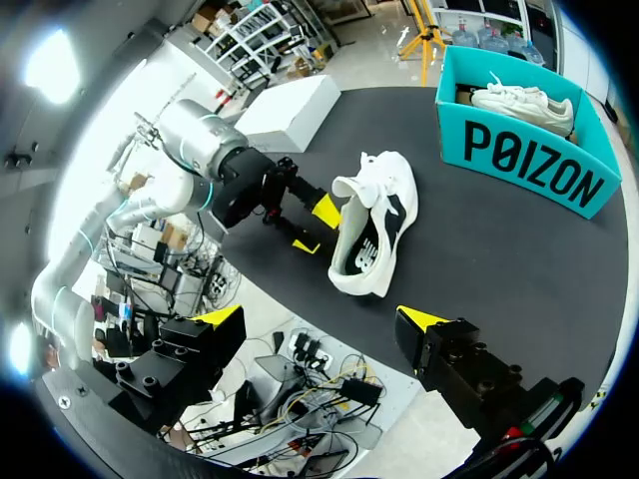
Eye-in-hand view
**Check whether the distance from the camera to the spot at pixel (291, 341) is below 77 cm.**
No.

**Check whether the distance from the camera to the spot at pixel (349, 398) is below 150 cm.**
Yes.

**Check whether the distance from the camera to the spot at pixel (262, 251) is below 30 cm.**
No.

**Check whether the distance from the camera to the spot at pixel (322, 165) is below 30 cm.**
No.

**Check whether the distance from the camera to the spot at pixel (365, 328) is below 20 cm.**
No.

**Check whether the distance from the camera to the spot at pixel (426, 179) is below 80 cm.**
Yes.

